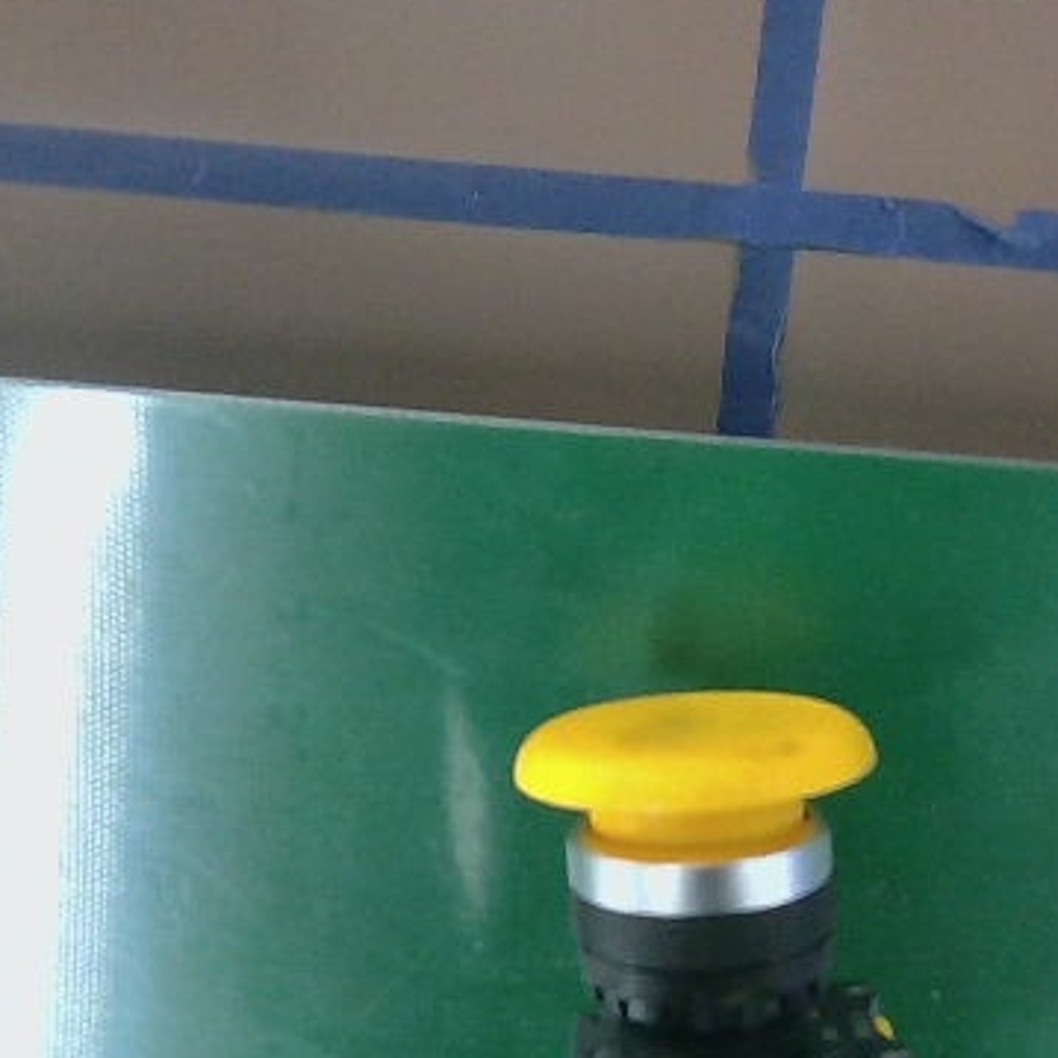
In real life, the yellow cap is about 3.9 cm long.
